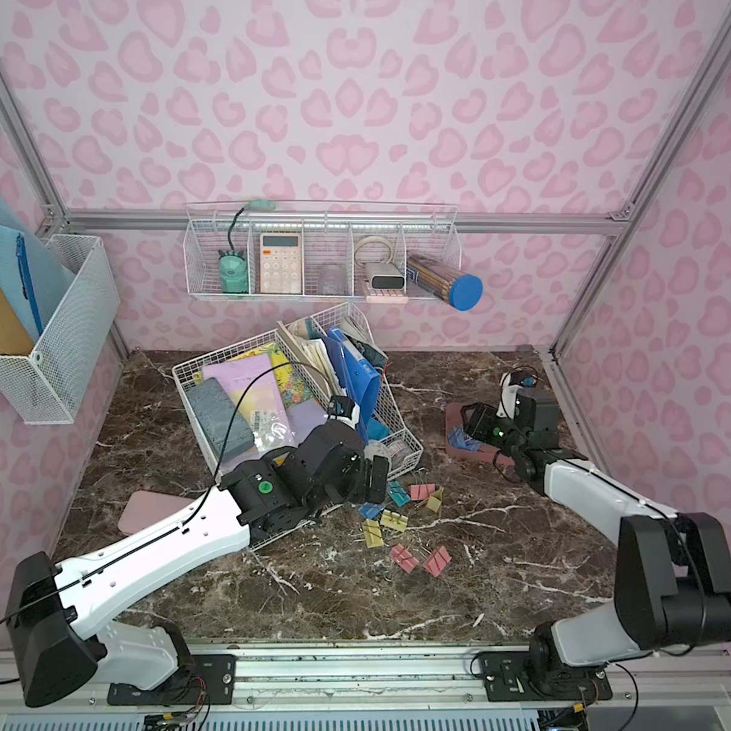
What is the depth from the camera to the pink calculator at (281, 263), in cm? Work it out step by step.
Edges: (281, 231), (281, 295)
Physical span ≈ 13.2 cm
Span in pixels = 295 - 231 = 64 px
Focal length ≈ 460 px
Distance = focal length * physical span / span in pixels = 460 * 13.2 / 64 = 94.9 cm
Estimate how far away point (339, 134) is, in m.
0.859
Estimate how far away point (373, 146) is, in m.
0.879
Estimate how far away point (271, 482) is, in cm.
51.3
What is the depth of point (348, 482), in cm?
63.1
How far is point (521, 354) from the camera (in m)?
1.225
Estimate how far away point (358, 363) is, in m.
0.906
